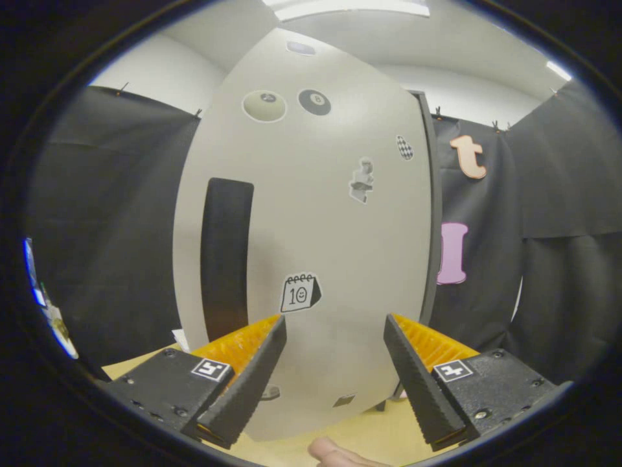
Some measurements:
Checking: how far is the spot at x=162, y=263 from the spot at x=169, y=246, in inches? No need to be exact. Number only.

4

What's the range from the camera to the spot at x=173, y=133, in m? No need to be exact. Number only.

0.92

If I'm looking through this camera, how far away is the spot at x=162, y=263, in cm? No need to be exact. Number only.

91

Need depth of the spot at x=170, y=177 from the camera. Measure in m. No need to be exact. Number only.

0.96

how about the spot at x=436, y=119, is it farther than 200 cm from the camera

no

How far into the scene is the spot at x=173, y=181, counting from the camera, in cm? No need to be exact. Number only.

99

